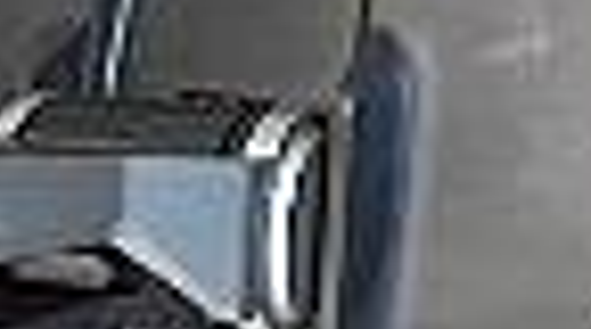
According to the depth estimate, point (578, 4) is 38 cm from the camera.
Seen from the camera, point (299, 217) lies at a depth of 35 cm.
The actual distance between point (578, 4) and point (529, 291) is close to 15 cm.
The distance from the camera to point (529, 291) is 37 cm.
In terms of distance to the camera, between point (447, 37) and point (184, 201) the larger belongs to point (447, 37).
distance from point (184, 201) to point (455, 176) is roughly 16 cm
